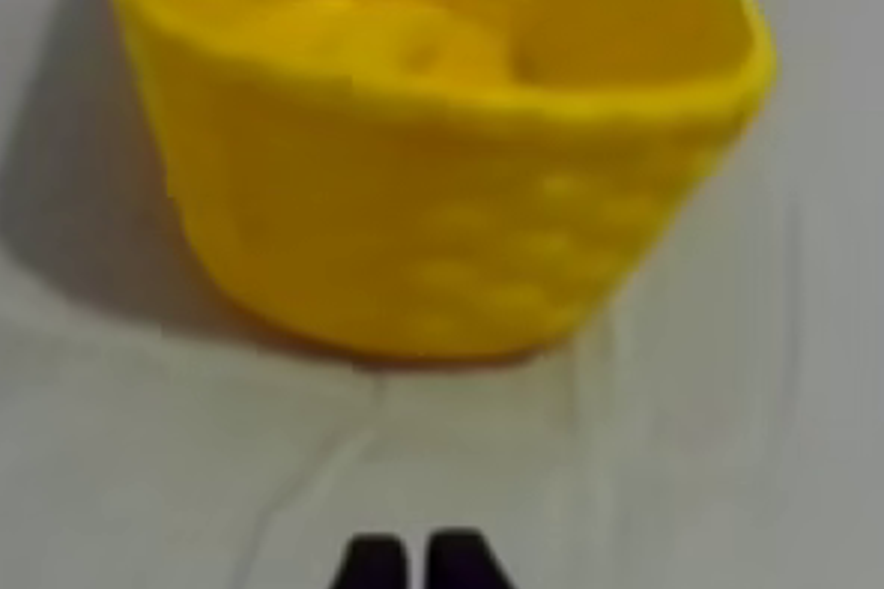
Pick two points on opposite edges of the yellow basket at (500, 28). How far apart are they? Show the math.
True size ≈ 18.3 cm
Edges: (138, 76), (772, 76)
Size in the image = 772 − 138 = 634 px
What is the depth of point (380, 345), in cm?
37.4
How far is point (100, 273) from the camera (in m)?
0.395
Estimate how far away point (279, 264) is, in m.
0.350
